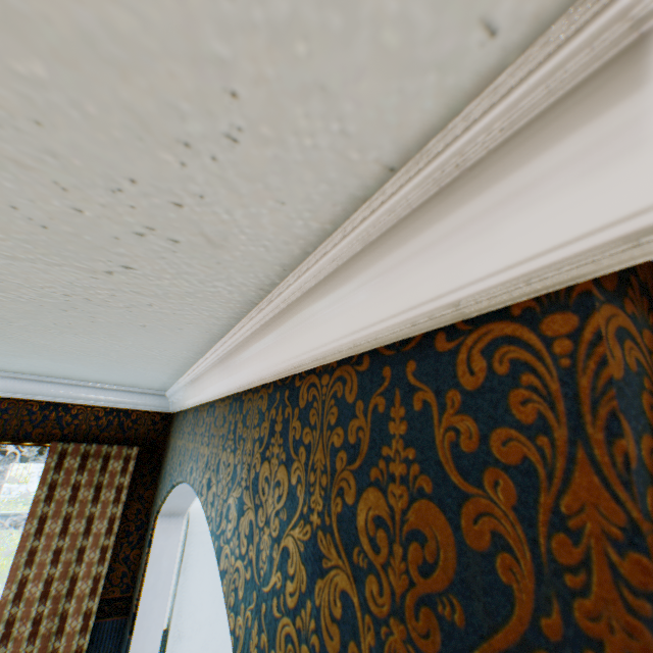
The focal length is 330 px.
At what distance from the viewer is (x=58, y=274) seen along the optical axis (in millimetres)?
943

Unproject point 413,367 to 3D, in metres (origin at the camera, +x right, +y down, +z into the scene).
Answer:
(0.15, 0.07, 0.55)

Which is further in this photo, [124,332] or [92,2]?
[124,332]

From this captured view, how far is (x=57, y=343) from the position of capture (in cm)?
177

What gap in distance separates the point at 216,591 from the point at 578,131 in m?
4.31

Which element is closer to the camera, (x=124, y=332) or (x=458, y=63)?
(x=458, y=63)

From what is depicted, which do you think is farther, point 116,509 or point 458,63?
point 116,509

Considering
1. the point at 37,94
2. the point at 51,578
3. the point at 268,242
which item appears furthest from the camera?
the point at 51,578

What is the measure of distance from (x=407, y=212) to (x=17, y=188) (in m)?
0.70

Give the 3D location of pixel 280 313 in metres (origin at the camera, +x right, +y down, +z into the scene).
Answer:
(-0.13, -0.04, 0.94)

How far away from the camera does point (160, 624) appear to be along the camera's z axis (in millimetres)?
2918

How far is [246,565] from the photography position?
0.98 meters

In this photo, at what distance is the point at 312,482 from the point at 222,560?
0.71 meters

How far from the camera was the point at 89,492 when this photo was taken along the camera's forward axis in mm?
3111

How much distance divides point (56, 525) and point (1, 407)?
1202 millimetres

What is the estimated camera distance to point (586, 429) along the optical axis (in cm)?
33

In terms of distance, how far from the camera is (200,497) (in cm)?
167

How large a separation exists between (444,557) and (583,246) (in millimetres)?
409

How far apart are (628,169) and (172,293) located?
1.04 m

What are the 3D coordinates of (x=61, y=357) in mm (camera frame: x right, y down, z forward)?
(-1745, 205, 2152)

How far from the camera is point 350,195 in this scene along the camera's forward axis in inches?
22.0

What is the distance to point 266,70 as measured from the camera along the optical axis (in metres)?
0.38

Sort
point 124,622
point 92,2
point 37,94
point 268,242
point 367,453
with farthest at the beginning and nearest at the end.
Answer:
point 124,622 → point 268,242 → point 367,453 → point 37,94 → point 92,2
